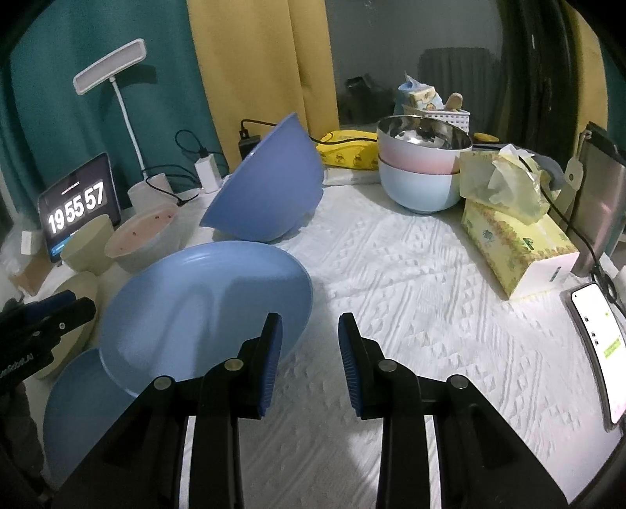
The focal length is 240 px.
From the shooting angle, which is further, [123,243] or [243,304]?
[123,243]

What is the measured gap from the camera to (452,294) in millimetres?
184

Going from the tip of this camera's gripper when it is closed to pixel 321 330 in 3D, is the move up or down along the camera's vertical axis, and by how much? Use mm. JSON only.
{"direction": "down", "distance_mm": 23}

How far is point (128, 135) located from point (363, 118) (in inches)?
23.63

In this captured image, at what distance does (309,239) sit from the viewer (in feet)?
0.91

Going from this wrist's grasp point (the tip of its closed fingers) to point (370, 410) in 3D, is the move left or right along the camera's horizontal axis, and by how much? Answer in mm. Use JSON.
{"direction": "right", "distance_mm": 18}

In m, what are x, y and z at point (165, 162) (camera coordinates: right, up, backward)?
(-0.292, 0.189, -0.398)

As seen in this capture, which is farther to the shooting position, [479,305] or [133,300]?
[133,300]

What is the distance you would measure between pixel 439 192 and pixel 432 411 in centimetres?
22.9

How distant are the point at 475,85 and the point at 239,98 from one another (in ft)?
3.12

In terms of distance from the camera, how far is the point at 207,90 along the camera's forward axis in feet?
1.04

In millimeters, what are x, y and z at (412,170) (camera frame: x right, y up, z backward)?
(107, 89, -226)

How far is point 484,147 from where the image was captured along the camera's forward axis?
0.30m

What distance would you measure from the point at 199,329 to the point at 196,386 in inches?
5.56

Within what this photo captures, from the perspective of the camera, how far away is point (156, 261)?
0.25m

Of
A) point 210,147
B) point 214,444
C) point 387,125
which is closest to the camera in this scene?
point 214,444

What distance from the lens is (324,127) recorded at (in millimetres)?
394

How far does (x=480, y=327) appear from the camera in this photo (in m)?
0.15

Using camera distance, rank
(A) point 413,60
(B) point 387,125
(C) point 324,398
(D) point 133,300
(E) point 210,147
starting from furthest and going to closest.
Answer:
(A) point 413,60 > (E) point 210,147 > (B) point 387,125 > (D) point 133,300 > (C) point 324,398

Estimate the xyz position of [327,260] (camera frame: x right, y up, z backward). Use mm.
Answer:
(18, -5, -245)

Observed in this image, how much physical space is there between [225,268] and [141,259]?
0.349 ft

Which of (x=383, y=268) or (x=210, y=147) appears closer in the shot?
(x=383, y=268)

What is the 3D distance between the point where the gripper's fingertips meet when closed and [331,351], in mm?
55

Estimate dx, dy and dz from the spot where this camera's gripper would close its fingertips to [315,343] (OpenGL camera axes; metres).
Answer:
(0.004, -0.031, -0.048)

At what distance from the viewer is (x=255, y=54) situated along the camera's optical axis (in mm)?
279

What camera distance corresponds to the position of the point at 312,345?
0.577 feet

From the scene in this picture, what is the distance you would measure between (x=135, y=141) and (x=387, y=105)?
2.089 ft
